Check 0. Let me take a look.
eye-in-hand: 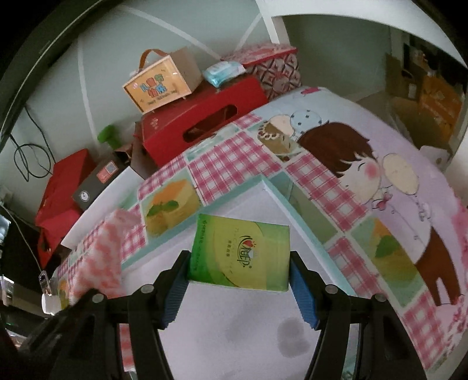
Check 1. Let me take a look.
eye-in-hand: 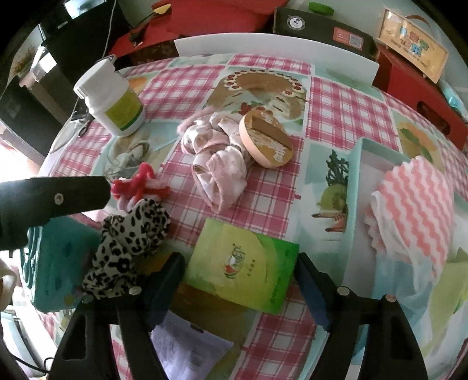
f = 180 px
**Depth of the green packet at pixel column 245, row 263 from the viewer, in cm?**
Estimated at 10.1 centimeters.

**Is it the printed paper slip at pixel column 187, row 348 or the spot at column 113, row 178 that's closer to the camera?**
The printed paper slip at pixel column 187, row 348 is nearer the lens.

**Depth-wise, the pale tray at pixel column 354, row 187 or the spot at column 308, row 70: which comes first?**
The pale tray at pixel column 354, row 187.

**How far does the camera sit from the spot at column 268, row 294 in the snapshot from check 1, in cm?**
It's about 9.3 centimeters away.

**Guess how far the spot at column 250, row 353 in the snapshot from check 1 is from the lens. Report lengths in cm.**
9.9 centimeters from the camera.

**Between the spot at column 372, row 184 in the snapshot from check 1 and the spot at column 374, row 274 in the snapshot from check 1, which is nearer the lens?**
It looks like the spot at column 374, row 274 in the snapshot from check 1 is nearer.

